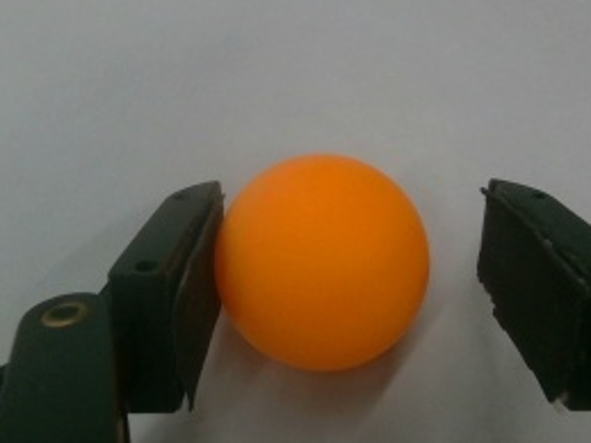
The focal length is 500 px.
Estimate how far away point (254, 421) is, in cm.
9.8
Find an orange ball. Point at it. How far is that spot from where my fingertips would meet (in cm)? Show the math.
Where the fingertips would meet: pixel (348, 220), depth ≈ 11.4 cm
Orange ball: pixel (320, 261), depth ≈ 7.9 cm
Ahead = object depth - fingertip depth = 7.9 - 11.4 = -3.5 cm
Right of the fingertips ≈ -0.7 cm
Down from the fingertips ≈ 0.4 cm
Straight-line distance = √(ahead² + right² + down²) = √((-3.5)² + (-0.7)² + 0.4²) = 3.6 cm
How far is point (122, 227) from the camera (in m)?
0.116
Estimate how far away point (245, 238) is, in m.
0.081
